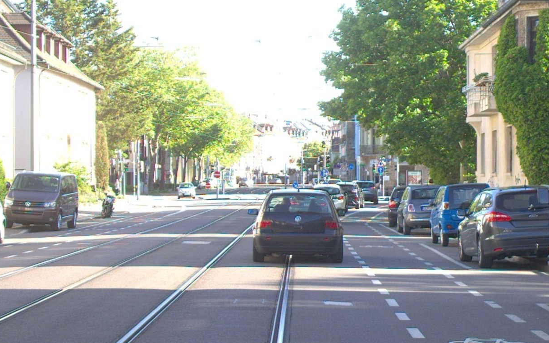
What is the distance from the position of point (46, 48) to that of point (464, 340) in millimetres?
62629

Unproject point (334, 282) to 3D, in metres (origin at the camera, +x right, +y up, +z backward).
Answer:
(0.93, -1.72, -23.92)

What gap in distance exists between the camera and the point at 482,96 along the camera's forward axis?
196 feet

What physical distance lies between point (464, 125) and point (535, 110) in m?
16.0

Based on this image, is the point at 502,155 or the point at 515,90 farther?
the point at 502,155

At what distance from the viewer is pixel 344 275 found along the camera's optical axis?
1017 inches

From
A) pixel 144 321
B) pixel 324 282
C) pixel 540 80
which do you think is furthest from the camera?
pixel 540 80

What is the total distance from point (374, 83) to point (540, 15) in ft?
62.7

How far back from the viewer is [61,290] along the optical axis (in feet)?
71.4

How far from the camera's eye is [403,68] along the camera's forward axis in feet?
213

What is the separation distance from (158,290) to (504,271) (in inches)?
329

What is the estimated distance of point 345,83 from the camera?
67.9m

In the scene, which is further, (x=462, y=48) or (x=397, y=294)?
(x=462, y=48)

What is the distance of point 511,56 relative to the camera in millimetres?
54331

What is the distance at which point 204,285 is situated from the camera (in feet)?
76.5

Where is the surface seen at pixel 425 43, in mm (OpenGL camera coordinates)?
(6158, 5202, -62892)

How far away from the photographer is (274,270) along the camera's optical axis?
1060 inches

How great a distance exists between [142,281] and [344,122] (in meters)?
44.2

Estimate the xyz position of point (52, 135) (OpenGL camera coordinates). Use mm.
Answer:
(-10903, 1726, -76085)

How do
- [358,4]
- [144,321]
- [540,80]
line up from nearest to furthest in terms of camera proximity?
[144,321], [540,80], [358,4]

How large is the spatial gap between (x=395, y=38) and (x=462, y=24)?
276cm

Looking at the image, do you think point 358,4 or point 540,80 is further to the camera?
point 358,4

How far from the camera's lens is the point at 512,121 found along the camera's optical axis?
5403 centimetres
